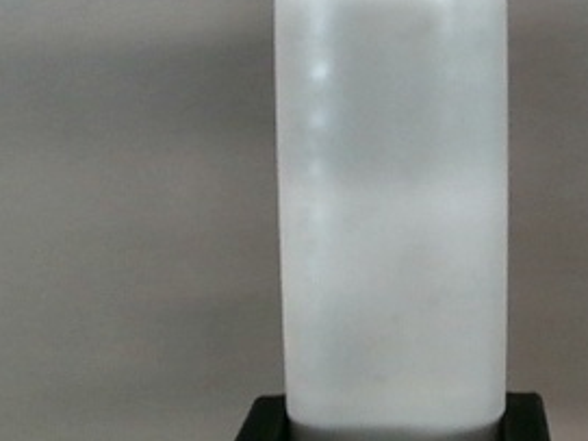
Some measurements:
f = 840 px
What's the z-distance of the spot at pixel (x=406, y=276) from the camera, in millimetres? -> 134
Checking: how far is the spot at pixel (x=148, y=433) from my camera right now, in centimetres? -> 27.8
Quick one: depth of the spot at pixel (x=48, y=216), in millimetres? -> 266
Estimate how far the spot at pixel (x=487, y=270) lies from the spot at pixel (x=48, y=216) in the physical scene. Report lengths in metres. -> 0.165
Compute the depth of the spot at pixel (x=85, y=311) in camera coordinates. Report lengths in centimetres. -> 27.2
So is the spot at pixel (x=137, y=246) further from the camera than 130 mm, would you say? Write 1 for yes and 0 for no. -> 1
